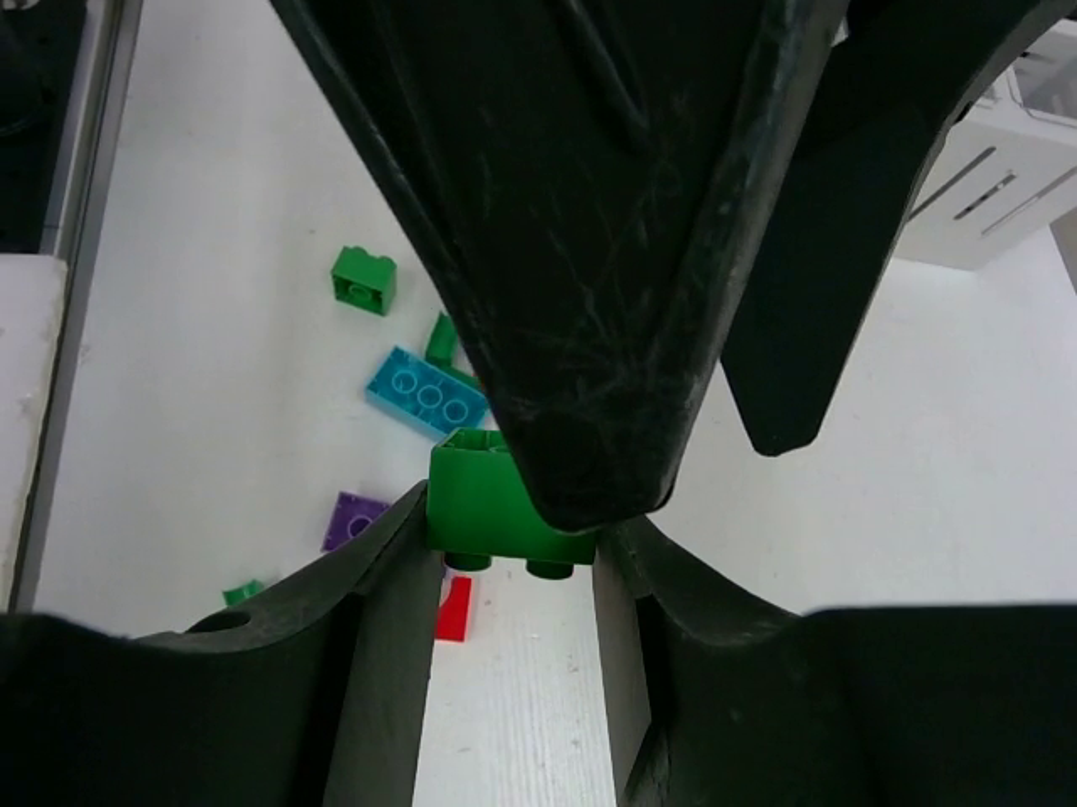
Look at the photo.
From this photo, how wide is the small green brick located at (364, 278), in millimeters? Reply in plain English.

The small green brick located at (364, 278): about 34 millimeters.

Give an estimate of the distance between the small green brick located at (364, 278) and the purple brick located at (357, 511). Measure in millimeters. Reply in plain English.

The distance is about 129 millimeters.

